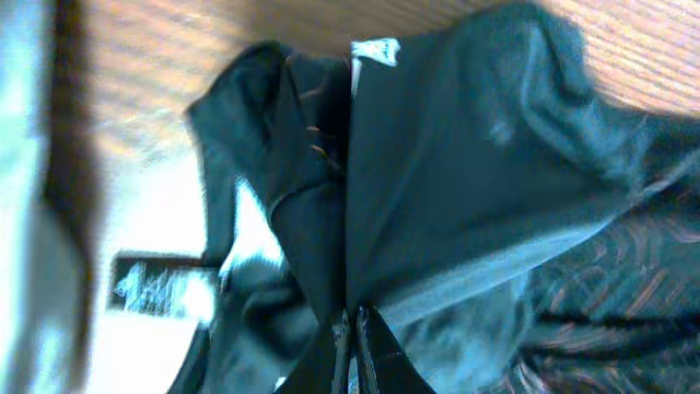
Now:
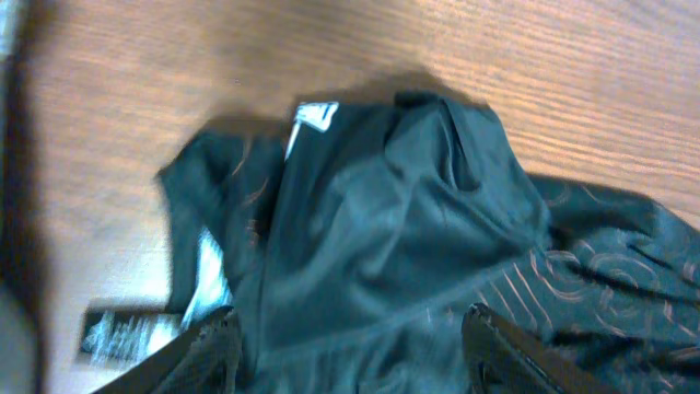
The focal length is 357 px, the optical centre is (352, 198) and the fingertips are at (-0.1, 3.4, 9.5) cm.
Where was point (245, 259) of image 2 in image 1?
[303, 209]
